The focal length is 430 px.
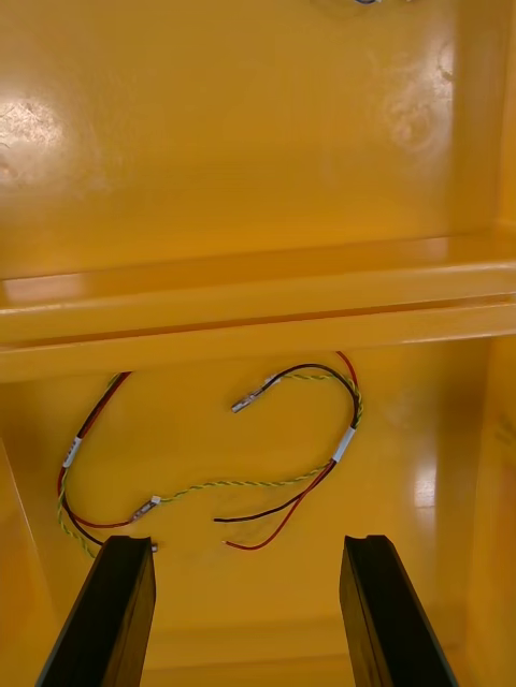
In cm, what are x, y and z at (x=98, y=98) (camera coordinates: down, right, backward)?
(-11.9, -7.3, -20.4)

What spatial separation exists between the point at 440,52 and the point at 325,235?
10.0cm

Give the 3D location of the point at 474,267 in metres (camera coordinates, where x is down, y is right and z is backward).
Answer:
(-0.031, 0.092, -0.171)

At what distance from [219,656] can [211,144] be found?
1.164 ft

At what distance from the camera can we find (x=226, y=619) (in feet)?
1.01

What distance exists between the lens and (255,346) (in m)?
0.18

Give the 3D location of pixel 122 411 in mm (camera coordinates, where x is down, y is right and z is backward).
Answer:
(41, -76, -255)

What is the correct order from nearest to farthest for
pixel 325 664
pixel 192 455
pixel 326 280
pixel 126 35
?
pixel 326 280 → pixel 126 35 → pixel 192 455 → pixel 325 664

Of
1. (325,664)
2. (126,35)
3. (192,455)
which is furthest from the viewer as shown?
(325,664)

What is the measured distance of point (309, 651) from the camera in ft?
1.05

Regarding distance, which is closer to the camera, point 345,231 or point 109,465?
point 345,231

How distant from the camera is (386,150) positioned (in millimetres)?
215

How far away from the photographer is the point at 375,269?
173 millimetres

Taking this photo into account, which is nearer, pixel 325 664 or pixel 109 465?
pixel 109 465

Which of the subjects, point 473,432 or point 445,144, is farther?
point 473,432

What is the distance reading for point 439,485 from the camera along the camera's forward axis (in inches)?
10.90

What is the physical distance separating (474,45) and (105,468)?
305 millimetres

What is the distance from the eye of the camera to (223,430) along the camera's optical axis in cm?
26.0

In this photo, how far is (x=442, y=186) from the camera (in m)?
0.22

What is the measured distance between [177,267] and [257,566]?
8.36 inches

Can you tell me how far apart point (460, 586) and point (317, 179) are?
0.30 metres

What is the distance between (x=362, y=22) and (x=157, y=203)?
0.425ft

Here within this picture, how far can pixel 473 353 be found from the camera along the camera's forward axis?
250 mm
